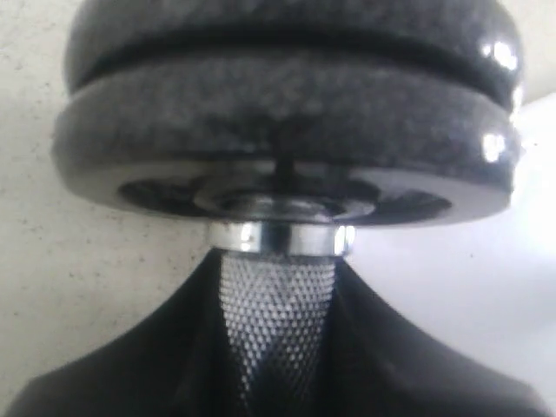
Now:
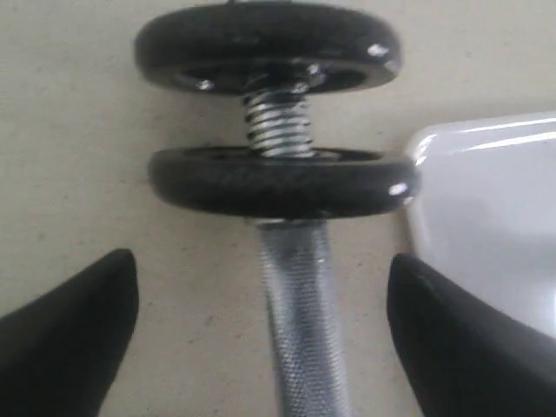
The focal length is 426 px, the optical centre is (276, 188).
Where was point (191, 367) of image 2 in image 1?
out of view
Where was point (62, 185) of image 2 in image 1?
out of view
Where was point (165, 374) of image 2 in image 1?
out of view
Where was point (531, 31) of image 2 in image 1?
out of view
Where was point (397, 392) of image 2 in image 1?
out of view
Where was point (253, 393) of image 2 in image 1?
out of view
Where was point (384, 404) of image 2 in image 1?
out of view
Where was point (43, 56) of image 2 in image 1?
out of view
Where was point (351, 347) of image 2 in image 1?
out of view
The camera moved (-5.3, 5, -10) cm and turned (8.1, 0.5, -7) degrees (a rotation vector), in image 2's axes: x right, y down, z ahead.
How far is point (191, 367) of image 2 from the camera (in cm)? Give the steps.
In image 1: out of view, so can't triangulate
Estimated depth ≈ 17.5 cm
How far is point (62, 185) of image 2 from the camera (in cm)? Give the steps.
In image 1: out of view, so can't triangulate
Estimated depth ≈ 16.2 cm
